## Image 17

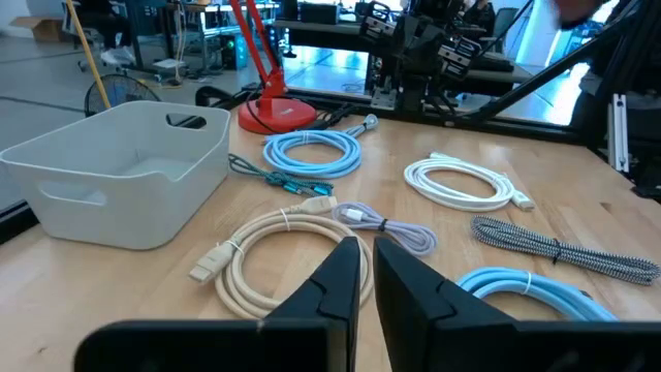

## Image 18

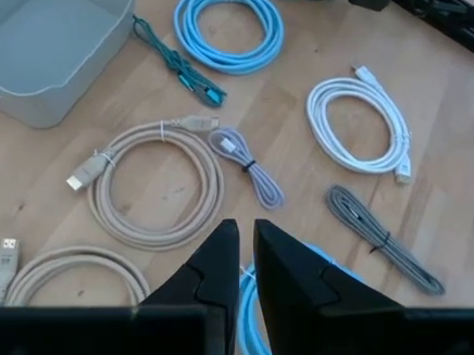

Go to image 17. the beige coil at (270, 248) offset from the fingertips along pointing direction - 18.9 cm
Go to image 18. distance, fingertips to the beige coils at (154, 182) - 28.2 cm
